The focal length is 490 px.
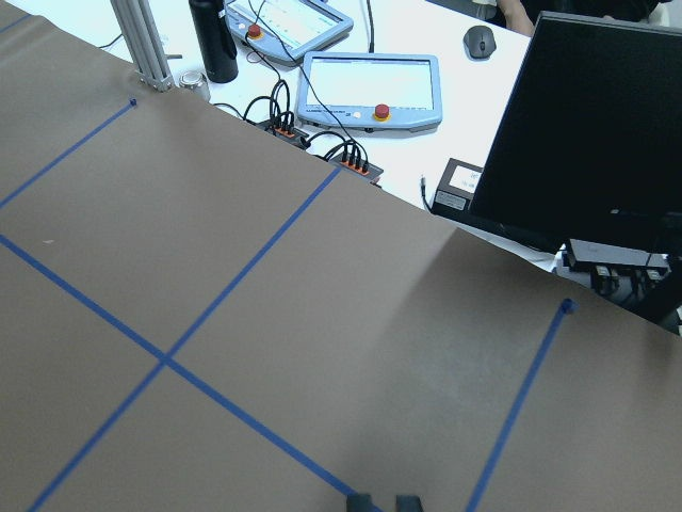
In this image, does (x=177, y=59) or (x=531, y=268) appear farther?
(x=177, y=59)

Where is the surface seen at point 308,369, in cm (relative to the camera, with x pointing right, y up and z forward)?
(-4.3, -14.6, 62.5)

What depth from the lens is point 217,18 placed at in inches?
38.59

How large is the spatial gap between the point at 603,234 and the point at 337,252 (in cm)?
37.6

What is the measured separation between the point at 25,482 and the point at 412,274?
20.95 inches

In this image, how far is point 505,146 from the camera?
62.0 centimetres

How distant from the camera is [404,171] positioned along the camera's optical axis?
0.932 metres

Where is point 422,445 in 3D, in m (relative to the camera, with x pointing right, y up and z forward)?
(0.094, -0.223, 0.575)

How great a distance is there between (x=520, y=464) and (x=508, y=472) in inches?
0.66

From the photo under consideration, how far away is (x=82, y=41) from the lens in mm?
1004

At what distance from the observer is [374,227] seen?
0.747m

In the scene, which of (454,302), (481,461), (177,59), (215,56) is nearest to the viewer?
(481,461)

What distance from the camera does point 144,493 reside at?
545 mm

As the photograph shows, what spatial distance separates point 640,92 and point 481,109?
0.533 metres

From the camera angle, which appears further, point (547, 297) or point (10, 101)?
point (10, 101)

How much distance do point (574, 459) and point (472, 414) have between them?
12.2cm

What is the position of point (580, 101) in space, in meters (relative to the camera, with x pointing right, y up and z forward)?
(0.262, 0.168, 0.541)

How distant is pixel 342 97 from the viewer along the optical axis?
1032mm

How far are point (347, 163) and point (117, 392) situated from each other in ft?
1.802

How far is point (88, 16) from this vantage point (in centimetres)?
123.2

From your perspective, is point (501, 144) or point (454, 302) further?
point (454, 302)

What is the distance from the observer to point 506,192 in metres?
0.684

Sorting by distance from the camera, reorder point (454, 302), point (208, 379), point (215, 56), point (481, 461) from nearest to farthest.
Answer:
point (481, 461), point (208, 379), point (454, 302), point (215, 56)
